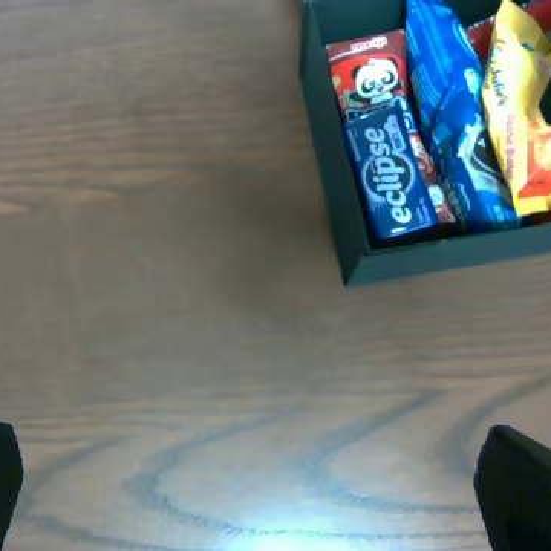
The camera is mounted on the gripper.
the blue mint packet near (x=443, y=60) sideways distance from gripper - 0.128 m right
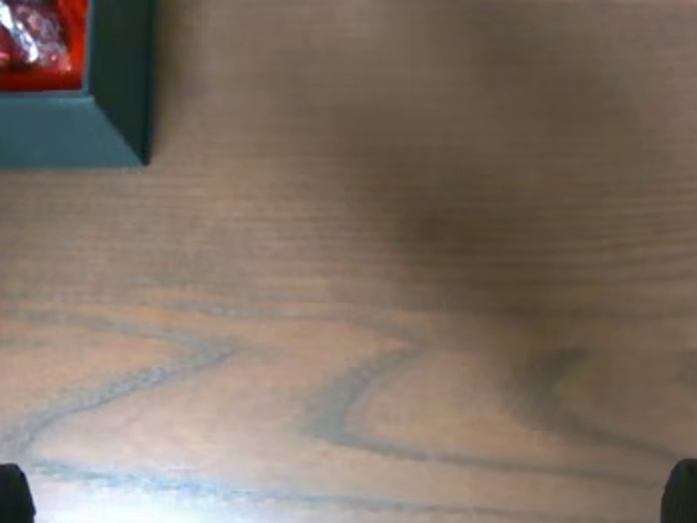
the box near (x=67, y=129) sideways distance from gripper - 0.109 m left
